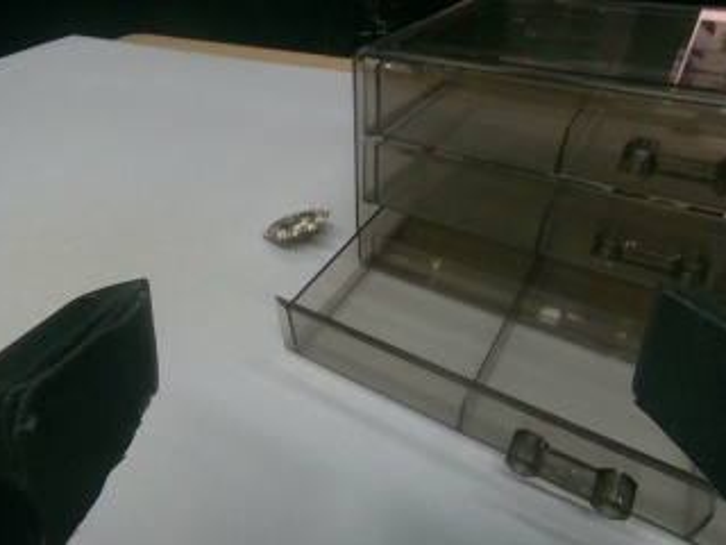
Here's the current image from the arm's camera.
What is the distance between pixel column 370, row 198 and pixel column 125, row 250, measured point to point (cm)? Straight-line distance, pixel column 370, row 198 to pixel column 125, row 250: 14.3cm.
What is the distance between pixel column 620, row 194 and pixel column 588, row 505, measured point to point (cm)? Straight-line distance, pixel column 620, row 194 to pixel column 588, row 505: 10.2cm.
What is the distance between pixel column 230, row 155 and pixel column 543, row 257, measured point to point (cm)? Straight-line distance, pixel column 230, row 155 to pixel column 543, row 257: 23.8cm.
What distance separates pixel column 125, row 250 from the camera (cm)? Measured from the camera, pixel column 125, row 250 is 26.8cm away.
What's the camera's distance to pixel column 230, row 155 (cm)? The distance between the lens and pixel column 230, row 155 is 35.3cm.
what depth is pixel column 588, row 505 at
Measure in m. Pixel column 588, row 505 lies at roughly 0.161m from the camera.
